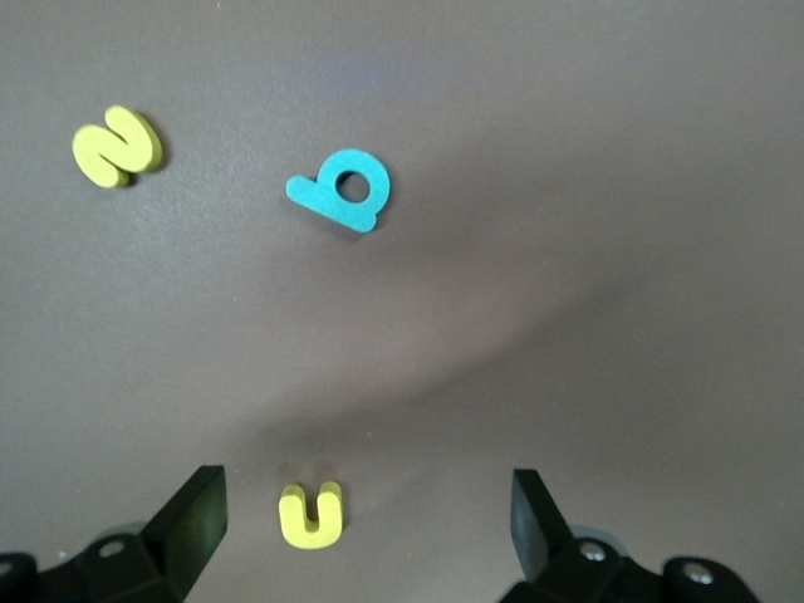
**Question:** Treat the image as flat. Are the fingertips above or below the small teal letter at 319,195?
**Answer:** below

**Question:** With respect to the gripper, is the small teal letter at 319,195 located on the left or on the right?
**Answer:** left

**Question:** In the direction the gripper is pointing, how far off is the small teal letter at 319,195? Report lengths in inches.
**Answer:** 0.3

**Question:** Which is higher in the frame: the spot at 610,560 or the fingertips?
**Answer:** the fingertips

